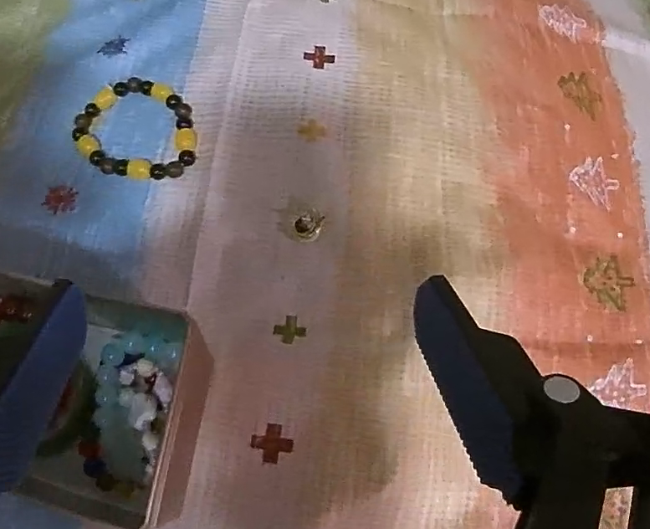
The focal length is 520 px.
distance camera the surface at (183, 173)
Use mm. 281 millimeters
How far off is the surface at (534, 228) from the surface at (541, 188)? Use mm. 28 millimeters
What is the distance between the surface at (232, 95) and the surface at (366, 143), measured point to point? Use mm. 87 millimeters
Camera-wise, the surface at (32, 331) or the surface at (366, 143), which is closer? The surface at (32, 331)
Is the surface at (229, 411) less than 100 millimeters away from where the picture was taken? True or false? False
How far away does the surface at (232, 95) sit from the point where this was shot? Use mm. 298 millimeters
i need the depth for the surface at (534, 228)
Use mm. 289 millimeters
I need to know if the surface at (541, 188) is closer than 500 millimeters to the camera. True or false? True
